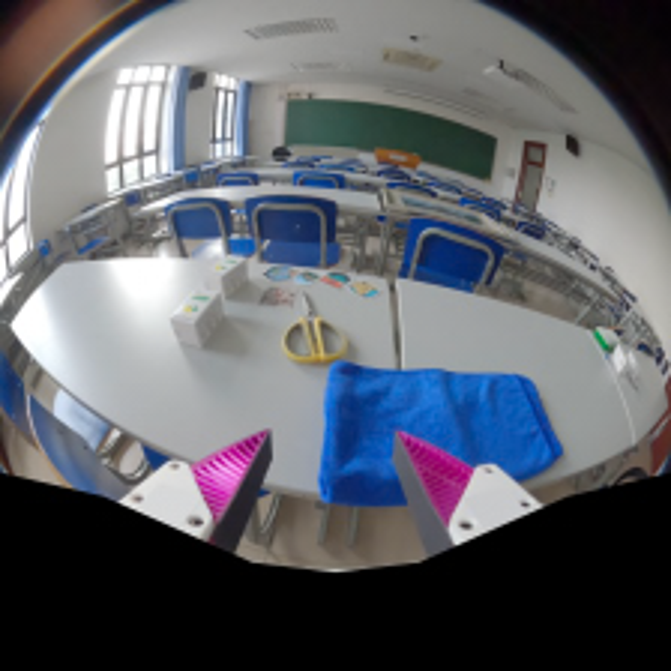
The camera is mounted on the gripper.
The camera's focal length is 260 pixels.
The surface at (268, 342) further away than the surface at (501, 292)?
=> No
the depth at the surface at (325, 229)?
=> Approx. 38.5 inches
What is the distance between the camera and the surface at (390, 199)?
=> Approx. 41.6 inches
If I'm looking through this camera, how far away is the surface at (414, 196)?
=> Approx. 48.2 inches
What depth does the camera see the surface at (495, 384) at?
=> Approx. 11.4 inches
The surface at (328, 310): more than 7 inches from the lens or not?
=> Yes
